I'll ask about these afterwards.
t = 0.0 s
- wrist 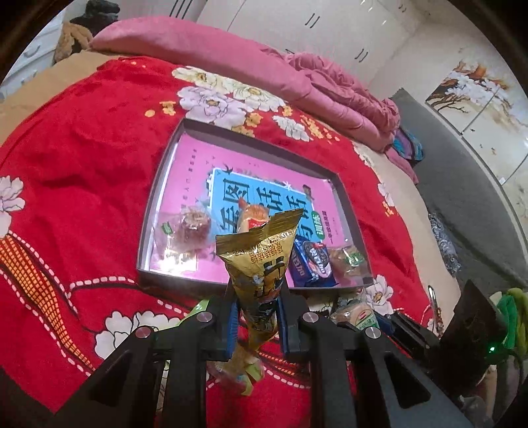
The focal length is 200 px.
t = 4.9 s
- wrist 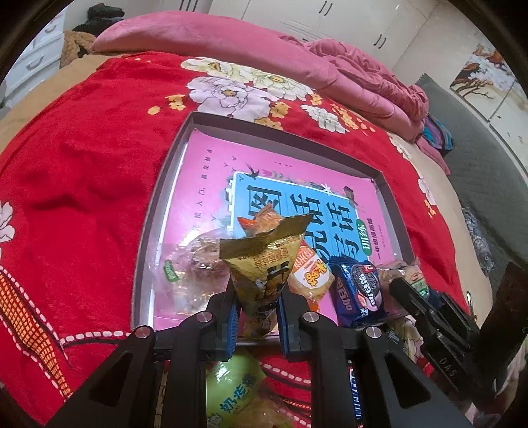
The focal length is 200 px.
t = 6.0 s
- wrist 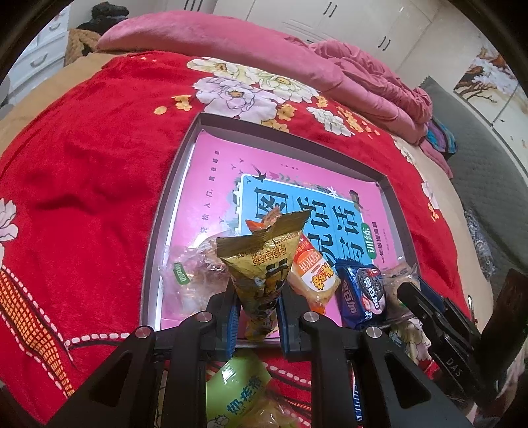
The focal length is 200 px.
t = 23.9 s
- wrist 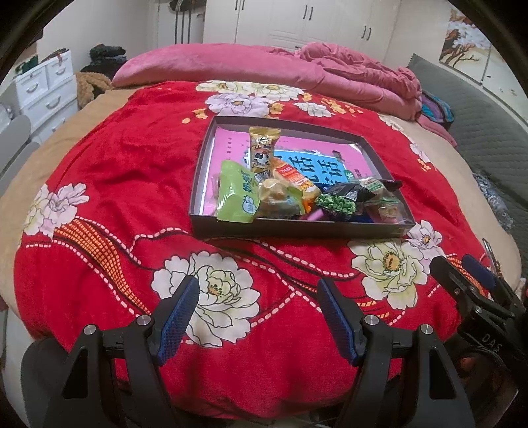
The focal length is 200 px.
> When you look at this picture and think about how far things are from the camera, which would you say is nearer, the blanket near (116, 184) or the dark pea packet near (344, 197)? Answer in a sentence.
The dark pea packet is closest.
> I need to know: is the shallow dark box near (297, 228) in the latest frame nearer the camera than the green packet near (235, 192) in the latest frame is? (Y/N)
N
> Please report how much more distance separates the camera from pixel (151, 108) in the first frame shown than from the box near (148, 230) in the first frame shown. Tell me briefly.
0.094 m, approximately.
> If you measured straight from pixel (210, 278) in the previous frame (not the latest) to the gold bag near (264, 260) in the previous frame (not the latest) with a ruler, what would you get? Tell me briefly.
About 0.066 m, straight-line.
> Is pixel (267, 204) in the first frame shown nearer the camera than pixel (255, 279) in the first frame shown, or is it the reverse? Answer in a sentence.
I'd say pixel (255, 279) in the first frame shown.
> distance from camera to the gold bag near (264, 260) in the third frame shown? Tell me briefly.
Somewhere near 0.078 m.
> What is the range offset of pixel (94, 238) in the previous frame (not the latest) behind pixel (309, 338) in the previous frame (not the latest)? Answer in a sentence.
I'd say 0.061 m.
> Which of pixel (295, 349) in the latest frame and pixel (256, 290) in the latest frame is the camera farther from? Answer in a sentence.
Pixel (256, 290) in the latest frame is further away.
